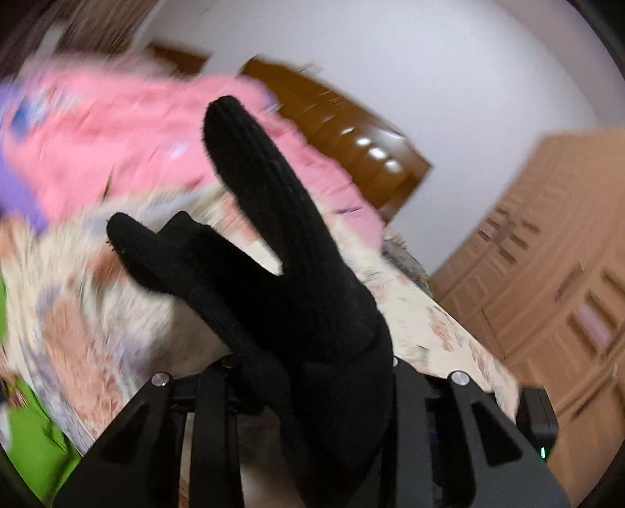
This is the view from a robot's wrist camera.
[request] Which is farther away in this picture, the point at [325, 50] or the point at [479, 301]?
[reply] Between the point at [325, 50] and the point at [479, 301], the one lying at greater depth is the point at [325, 50].
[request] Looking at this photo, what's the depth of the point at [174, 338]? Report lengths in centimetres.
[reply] The camera is separated from the point at [174, 338] by 15.9 centimetres.
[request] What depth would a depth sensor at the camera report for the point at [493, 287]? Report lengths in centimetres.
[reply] In this image, the depth of the point at [493, 287] is roughly 108.9 centimetres.
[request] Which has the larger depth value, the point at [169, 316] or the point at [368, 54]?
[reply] Between the point at [368, 54] and the point at [169, 316], the one that lies farther from the camera is the point at [368, 54].
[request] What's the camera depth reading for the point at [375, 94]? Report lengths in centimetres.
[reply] In this image, the depth of the point at [375, 94] is roughly 153.8 centimetres.
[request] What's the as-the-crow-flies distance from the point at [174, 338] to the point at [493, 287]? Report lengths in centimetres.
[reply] The point at [174, 338] and the point at [493, 287] are 148.9 centimetres apart.
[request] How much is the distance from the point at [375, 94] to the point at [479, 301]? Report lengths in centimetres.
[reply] From the point at [375, 94] to the point at [479, 301] it is 166.0 centimetres.
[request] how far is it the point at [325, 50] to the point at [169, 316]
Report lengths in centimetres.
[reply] distance from the point at [325, 50] to the point at [169, 316] is roughly 224.2 centimetres
